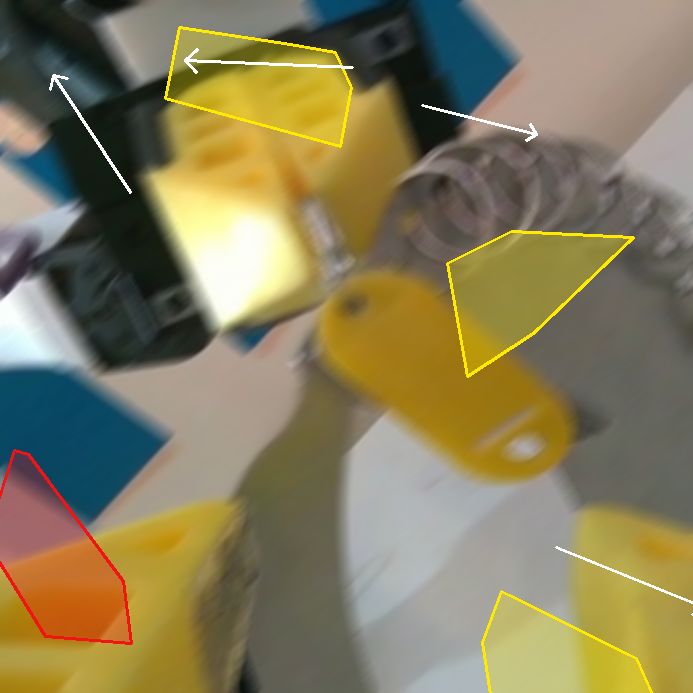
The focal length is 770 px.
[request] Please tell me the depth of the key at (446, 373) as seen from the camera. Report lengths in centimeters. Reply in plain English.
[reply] 12.2 cm or so.
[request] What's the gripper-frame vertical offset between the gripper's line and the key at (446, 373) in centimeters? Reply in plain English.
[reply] Approximately 0.2 cm up.
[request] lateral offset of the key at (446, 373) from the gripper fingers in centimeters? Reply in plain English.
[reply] About 0.6 cm to the right.
